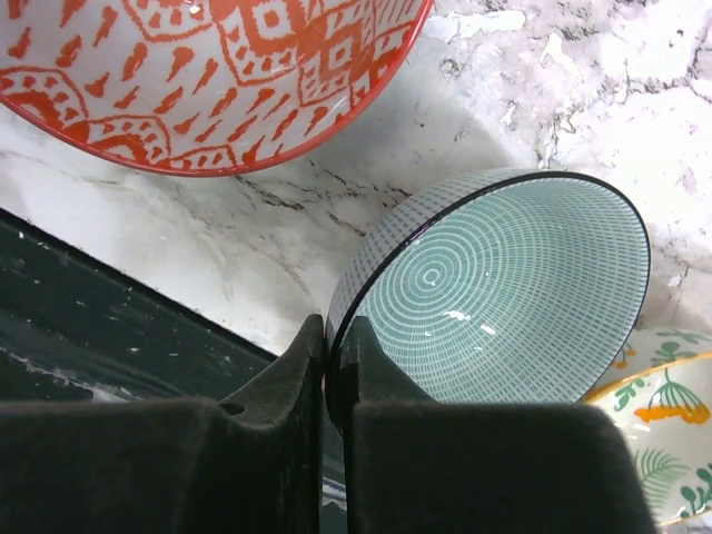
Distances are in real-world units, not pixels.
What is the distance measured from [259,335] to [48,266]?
0.09 metres

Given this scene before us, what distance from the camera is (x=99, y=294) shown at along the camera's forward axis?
0.19 m

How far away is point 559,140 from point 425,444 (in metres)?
0.17

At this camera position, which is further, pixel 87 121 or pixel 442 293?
pixel 442 293

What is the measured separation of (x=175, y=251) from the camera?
0.602 feet

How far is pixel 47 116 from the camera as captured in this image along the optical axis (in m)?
0.10

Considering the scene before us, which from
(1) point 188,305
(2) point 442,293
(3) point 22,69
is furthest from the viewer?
(1) point 188,305

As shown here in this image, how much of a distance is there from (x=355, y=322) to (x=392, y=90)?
85 mm

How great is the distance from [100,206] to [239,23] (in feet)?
0.30

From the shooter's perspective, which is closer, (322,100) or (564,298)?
(322,100)

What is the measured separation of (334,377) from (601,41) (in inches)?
5.90

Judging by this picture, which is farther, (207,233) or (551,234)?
(207,233)

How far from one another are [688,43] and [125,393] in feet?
0.94

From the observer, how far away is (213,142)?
0.12 m

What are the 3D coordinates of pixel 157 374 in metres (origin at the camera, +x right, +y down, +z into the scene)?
(-0.100, 0.052, 0.217)

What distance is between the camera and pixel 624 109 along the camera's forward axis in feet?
0.55

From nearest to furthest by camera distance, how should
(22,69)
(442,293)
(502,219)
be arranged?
(22,69) → (502,219) → (442,293)

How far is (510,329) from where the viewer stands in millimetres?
180

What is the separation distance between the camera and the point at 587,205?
0.14m

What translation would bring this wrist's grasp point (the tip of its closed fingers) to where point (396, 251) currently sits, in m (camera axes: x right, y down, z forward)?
(0.016, -0.022, -0.043)

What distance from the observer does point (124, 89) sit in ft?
0.40

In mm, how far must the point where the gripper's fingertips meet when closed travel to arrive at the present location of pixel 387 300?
22

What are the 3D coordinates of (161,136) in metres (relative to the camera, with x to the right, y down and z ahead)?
(-0.052, -0.035, 0.114)

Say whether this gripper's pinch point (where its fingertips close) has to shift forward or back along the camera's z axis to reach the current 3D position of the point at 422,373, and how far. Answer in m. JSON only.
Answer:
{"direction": "forward", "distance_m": 0.027}

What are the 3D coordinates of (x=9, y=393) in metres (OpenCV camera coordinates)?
(-0.171, 0.061, 0.212)

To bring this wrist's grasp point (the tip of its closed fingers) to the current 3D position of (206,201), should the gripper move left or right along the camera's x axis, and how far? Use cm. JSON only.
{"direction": "left", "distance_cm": 5.4}

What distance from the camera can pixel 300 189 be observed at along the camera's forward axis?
0.17 metres
